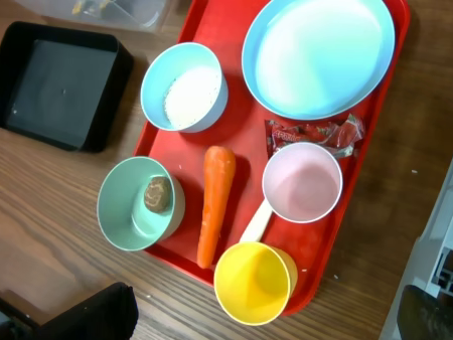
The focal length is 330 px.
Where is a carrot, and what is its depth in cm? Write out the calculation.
Position in the image: (218, 157)
Opposite edges: (212, 263), (221, 147)
Apparent size = √((221 - 212)² + (263 - 147)²) = 116 px
Physical size ≈ 14.3 cm
Depth = focal length × physical size / apparent size = 330 × 14.3 / 116 = 40.7 cm
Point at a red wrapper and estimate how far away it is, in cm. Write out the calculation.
Position in the image: (337, 136)
Opposite edges: (267, 141), (362, 135)
Apparent size = √((362 - 267)² + (141 - 135)²) = 95 px
Physical size ≈ 10.9 cm
Depth = focal length × physical size / apparent size = 330 × 10.9 / 95 = 37.9 cm
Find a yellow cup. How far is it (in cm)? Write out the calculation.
Position in the image: (257, 272)
Opposite edges: (234, 318), (270, 247)
Apparent size = √((270 - 234)² + (318 - 247)²) = 80 px
Physical size ≈ 8.4 cm
Depth = focal length × physical size / apparent size = 330 × 8.4 / 80 = 34.6 cm
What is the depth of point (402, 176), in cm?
36.0
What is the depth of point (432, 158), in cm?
35.3
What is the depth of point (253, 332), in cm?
38.4
